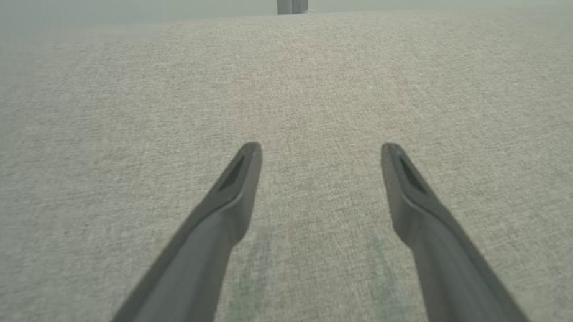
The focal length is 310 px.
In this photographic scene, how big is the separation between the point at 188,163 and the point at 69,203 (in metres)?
0.056

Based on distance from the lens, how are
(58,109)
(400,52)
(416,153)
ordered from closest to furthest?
(416,153), (58,109), (400,52)

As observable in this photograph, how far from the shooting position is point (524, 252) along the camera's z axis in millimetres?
126

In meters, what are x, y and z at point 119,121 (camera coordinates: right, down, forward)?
(-0.100, -0.025, 0.189)

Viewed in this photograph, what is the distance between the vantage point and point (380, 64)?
227 millimetres

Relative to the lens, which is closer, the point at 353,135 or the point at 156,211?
the point at 156,211

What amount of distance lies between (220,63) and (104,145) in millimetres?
103

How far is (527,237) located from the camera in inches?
5.12

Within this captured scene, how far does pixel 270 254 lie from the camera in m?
0.131

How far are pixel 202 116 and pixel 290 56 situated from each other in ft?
0.311

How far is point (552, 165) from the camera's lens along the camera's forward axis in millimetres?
155

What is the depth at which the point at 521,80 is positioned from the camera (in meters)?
0.210

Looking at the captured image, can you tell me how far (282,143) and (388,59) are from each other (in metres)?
0.127

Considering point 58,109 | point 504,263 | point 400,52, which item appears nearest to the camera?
point 504,263

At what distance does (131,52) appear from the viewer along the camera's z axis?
252mm

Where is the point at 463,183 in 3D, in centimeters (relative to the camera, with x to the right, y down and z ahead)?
(9.2, 1.1, 15.0)

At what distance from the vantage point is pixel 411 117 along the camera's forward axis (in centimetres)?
18.3

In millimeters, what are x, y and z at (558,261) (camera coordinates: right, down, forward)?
(119, 45, 123)

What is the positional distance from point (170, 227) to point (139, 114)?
88mm

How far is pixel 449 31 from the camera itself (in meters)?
0.276

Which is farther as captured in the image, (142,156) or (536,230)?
(142,156)

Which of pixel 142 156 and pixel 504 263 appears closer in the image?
pixel 504 263

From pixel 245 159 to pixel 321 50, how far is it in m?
0.180
